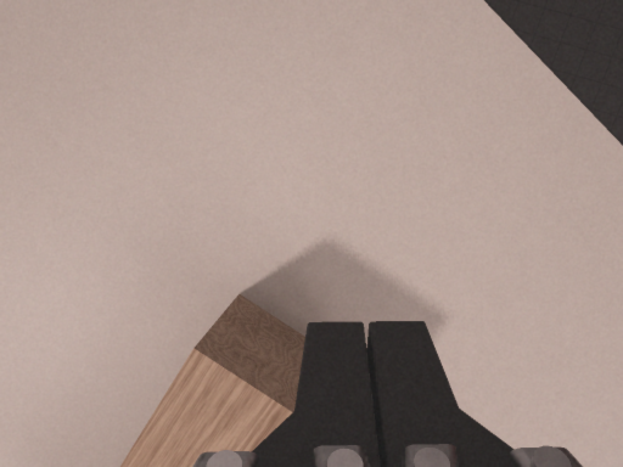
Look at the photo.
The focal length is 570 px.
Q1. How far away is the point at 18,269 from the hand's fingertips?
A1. 19.3 cm

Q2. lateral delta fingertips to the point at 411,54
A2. 2.7 cm to the right

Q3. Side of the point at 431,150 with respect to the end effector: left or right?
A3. right

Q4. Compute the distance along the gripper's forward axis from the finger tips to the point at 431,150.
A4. 11.3 cm

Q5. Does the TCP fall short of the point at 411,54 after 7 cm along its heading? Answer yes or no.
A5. yes

